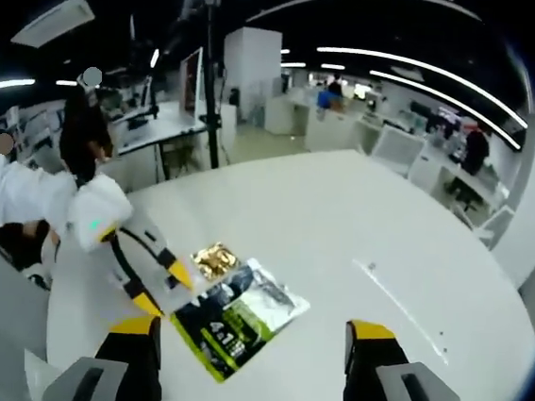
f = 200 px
Input: Looking at the picture, what's the actual width of the gold packet?
Options: 3.9 centimeters | 2.6 centimeters | 5.9 centimeters | 1.7 centimeters
Output: 5.9 centimeters
Input: i need the depth for the gold packet
Options: 32.1 centimeters | 253.9 centimeters | 127.4 centimeters | 64.0 centimeters
Output: 32.1 centimeters
